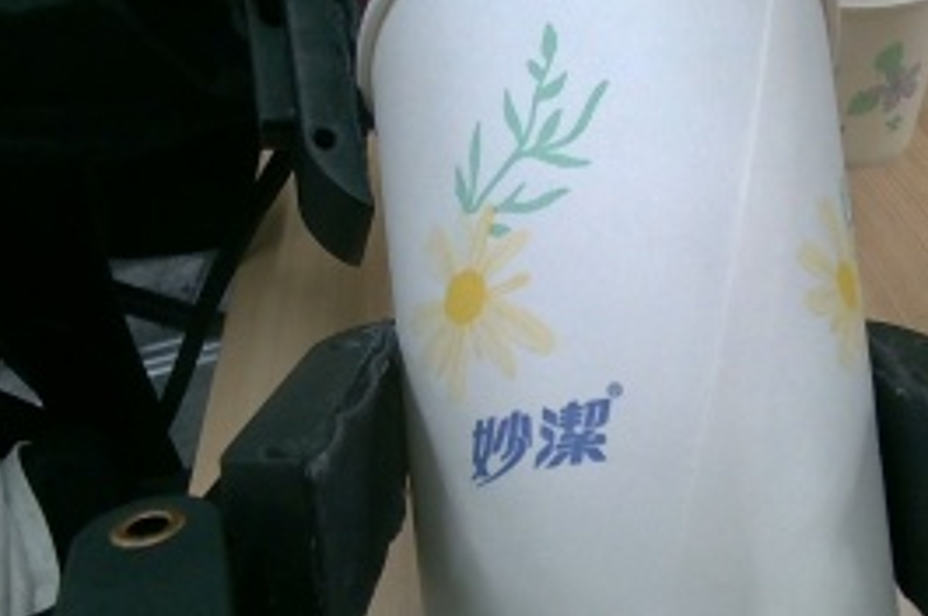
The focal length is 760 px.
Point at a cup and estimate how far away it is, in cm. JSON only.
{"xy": [635, 292], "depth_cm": 7.2}
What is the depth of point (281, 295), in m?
0.365
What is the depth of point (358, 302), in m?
0.351
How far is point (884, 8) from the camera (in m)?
0.292
